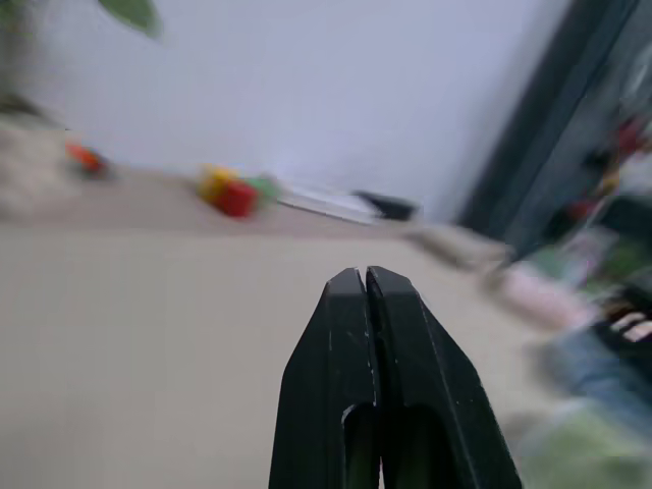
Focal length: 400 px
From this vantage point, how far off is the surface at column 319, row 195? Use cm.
71.7
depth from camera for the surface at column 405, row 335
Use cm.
6.8
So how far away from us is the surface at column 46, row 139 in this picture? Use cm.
35.2
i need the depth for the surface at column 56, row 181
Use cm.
38.4
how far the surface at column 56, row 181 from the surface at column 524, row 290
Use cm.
63.2
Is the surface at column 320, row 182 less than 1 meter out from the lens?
Yes
